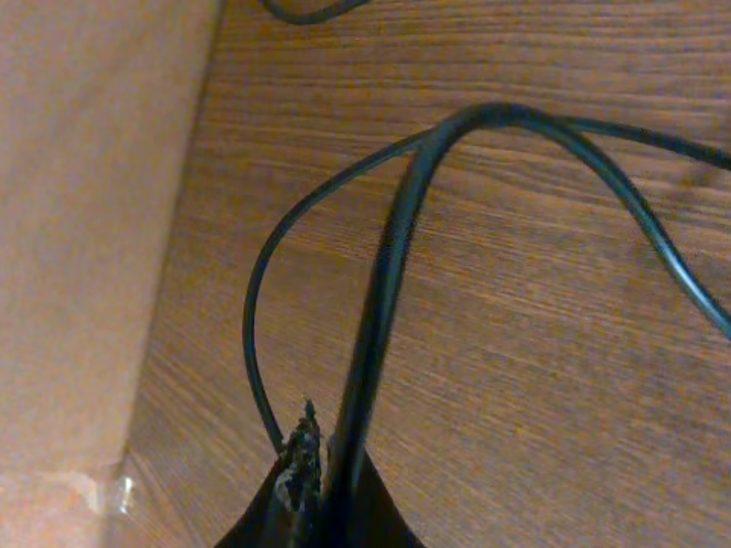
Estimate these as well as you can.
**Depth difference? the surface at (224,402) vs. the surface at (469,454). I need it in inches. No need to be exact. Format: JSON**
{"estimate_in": 2}

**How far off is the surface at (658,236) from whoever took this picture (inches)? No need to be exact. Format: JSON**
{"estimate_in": 5}

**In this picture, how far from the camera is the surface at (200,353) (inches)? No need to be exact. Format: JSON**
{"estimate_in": 9}

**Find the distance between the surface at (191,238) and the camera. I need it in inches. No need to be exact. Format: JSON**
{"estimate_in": 9}

